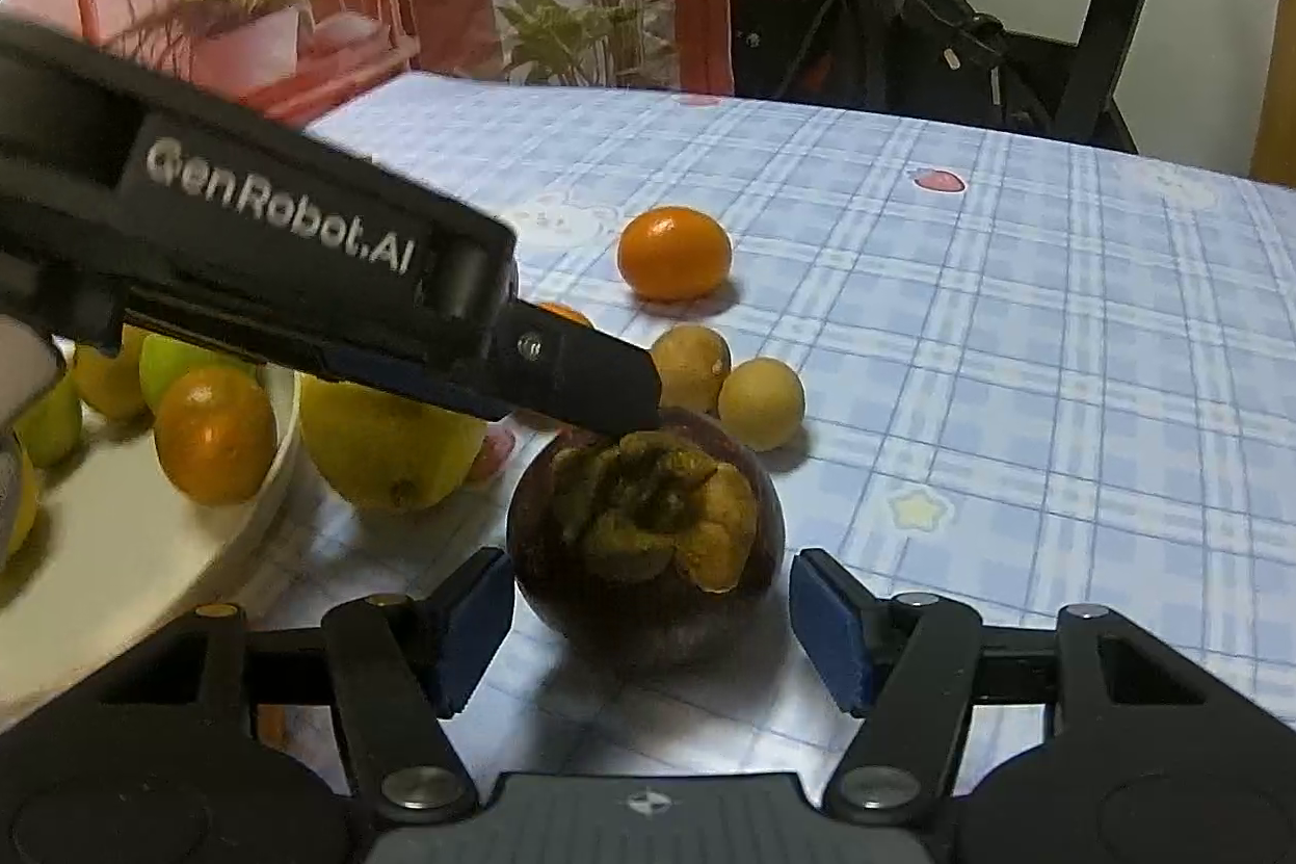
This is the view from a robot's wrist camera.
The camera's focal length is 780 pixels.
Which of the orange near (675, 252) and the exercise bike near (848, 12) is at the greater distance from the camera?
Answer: I think the exercise bike.
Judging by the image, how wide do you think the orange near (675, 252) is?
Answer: Maybe 0.041m.
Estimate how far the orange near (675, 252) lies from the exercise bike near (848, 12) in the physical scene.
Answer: Best guess: 0.995m.
